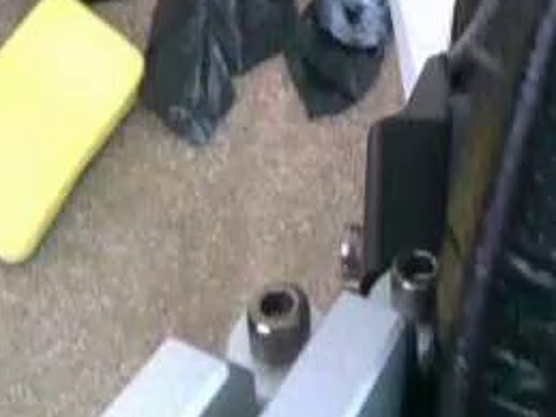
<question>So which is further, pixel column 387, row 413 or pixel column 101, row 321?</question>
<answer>Pixel column 101, row 321, it's more distant.</answer>
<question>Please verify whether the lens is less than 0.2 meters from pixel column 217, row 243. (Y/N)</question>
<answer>N</answer>
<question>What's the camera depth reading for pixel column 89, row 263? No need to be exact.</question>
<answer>Estimated at 0.42 meters.</answer>
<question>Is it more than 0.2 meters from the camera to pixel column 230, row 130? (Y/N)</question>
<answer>Y</answer>
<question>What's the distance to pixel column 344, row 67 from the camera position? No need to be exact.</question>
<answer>Close to 0.48 meters.</answer>
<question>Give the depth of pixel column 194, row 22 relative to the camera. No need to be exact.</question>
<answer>I'd say 0.46 meters.</answer>
